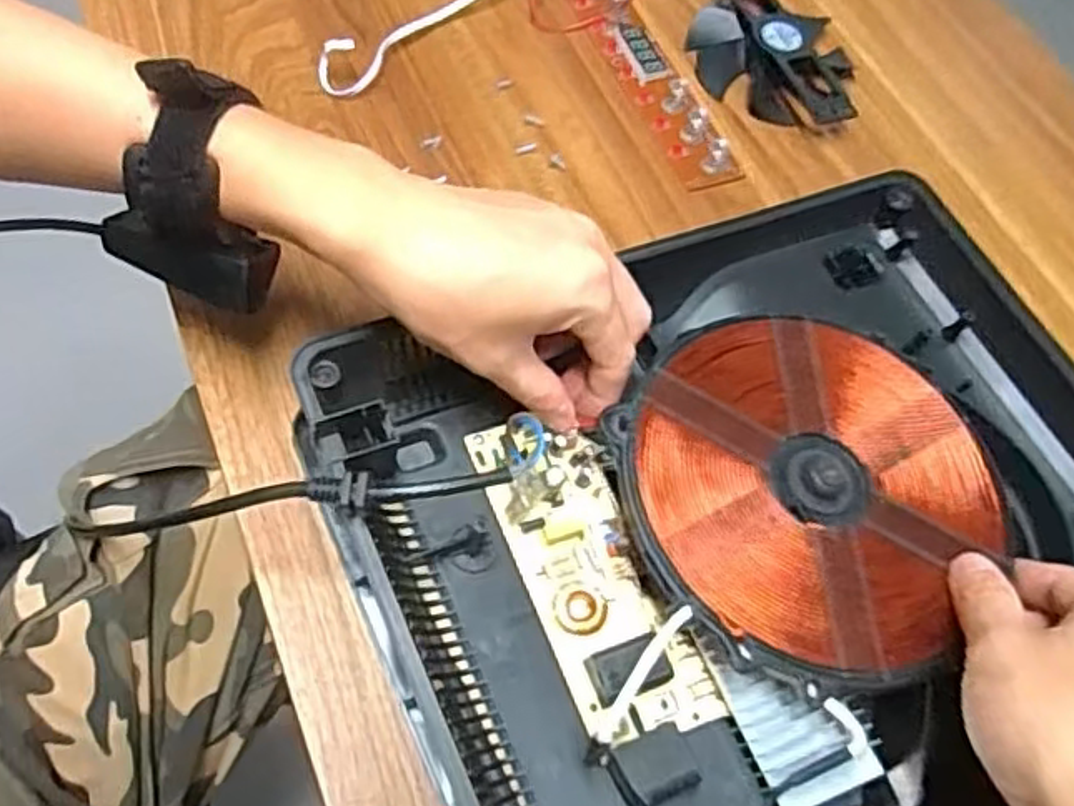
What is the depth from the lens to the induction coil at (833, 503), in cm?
37.9
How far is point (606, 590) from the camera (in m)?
0.38
